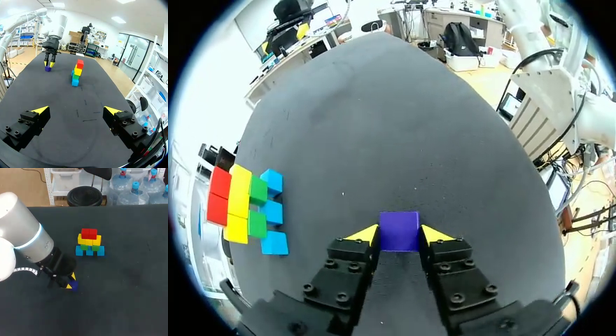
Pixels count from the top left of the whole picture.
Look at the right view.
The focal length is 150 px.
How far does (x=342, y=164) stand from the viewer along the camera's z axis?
167 mm

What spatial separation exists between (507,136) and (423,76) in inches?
6.49

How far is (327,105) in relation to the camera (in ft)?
0.73

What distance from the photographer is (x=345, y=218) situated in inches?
5.56

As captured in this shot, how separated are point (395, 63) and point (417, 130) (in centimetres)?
19.3

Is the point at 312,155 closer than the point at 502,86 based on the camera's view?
Yes

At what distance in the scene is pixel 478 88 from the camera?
1.19 metres

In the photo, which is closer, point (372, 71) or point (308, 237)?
point (308, 237)

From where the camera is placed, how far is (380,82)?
0.726 ft

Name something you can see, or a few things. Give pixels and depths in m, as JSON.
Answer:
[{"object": "purple cube", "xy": [399, 225], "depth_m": 0.097}]

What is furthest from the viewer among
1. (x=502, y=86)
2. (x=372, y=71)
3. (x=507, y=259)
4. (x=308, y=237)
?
(x=502, y=86)

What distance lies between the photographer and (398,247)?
92mm

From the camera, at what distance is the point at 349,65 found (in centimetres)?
28.0

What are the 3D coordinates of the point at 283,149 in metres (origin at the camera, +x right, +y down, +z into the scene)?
(-0.206, -0.038, 0.203)

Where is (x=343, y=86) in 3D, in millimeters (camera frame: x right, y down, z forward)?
(-109, -168, 240)

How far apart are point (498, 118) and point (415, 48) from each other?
0.915 feet

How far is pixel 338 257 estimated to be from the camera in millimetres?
72

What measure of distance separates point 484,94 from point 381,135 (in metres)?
1.50
